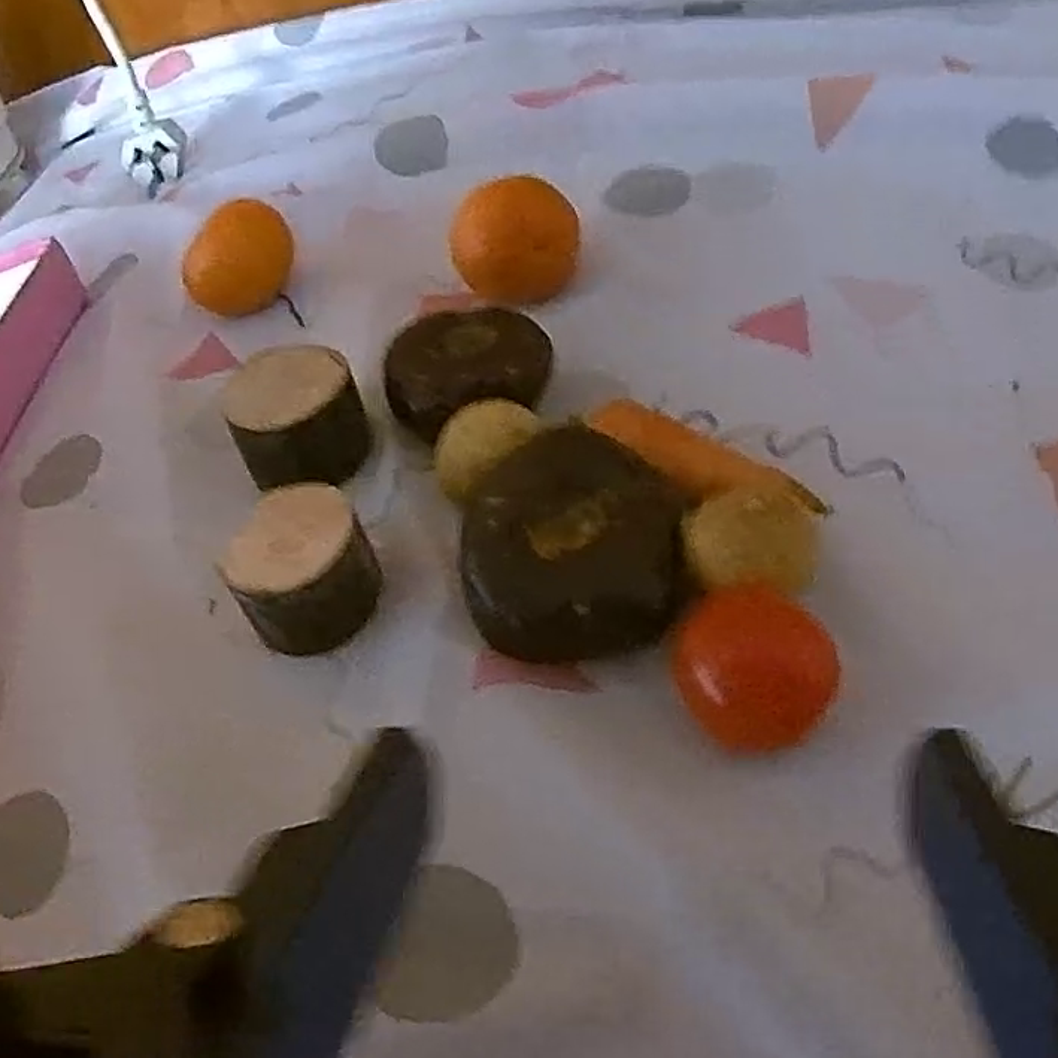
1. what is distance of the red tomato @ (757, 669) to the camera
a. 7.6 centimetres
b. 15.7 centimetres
b
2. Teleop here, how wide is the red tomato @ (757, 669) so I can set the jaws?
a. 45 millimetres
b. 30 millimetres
b
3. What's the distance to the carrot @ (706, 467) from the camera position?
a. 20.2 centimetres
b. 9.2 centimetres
a
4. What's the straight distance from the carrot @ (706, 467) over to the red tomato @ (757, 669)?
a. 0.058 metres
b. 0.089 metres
a
